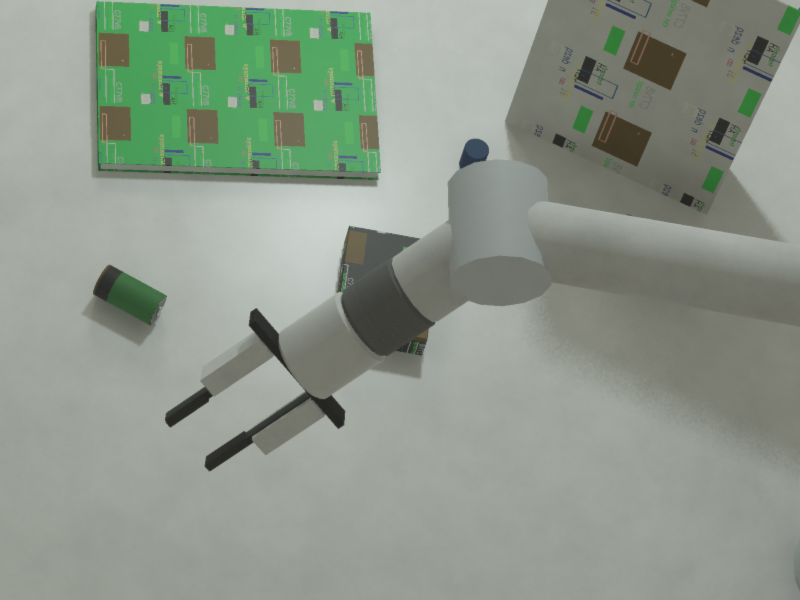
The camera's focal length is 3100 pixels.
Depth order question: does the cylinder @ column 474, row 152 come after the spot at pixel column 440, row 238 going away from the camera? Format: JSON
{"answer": true}

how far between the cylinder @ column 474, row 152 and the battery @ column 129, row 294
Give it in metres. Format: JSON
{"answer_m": 0.31}

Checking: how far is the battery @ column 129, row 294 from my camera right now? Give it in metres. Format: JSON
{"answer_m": 2.33}

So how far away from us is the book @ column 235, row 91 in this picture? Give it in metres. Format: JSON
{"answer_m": 2.45}

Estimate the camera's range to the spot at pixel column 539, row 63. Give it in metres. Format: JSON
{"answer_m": 2.41}

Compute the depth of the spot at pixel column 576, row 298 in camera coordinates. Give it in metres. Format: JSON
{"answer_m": 2.42}

